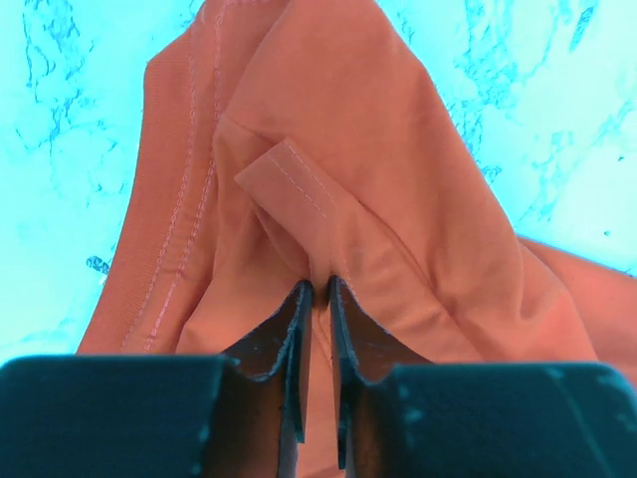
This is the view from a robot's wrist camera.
How far would I have to move to get from point x=193, y=115 to point x=510, y=302 in a straight line in centimeters? Just the number.
14.6
Give an estimate of the distance between point x=359, y=327 and point x=613, y=184. Answer in centimeters. Just the number.
16.6
Straight-line distance, point x=598, y=151 to point x=388, y=183 in centimeters? Just the number.
10.7
Which has the larger depth value, point x=598, y=151 or point x=67, y=178?
point x=598, y=151
In this picture, how far from the camera is point x=193, y=115 in centimeters? Just the number.
14.0
Tell me the distance between the camera and point x=510, y=302. Answer in centimeters. Just the number.
16.4
Which is further into the scene, point x=359, y=327 or point x=613, y=184?
point x=613, y=184
How far into the scene is point x=388, y=183, counting from the camera in centimeters? Just the number.
15.7
